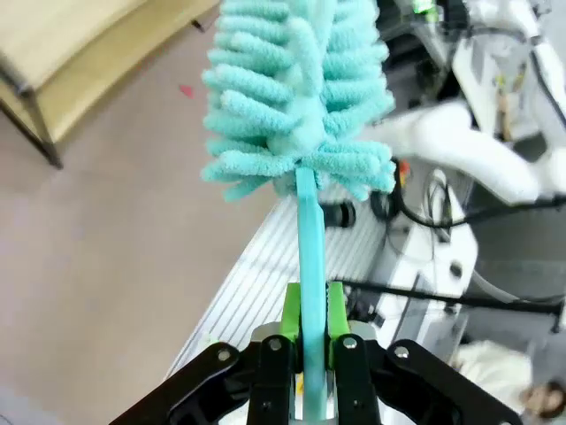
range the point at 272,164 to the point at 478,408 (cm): 11.0
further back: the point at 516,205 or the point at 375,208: point at 375,208
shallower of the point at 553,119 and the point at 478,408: point at 478,408
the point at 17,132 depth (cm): 39.1
